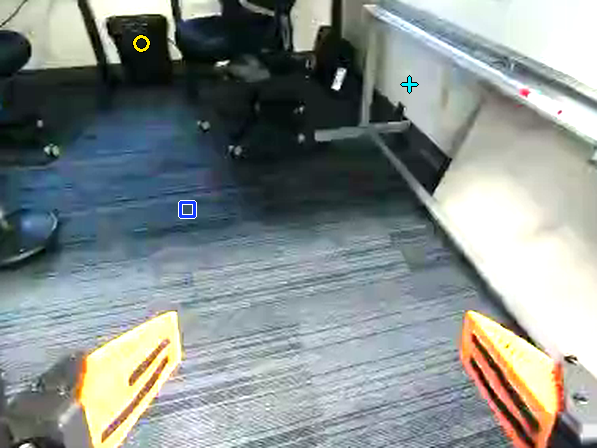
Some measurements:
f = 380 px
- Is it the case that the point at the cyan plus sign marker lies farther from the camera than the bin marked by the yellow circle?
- no
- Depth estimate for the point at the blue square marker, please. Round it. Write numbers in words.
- one hundred sixty-five centimetres
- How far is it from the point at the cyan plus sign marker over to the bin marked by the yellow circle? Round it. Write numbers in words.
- one hundred eighty-one centimetres
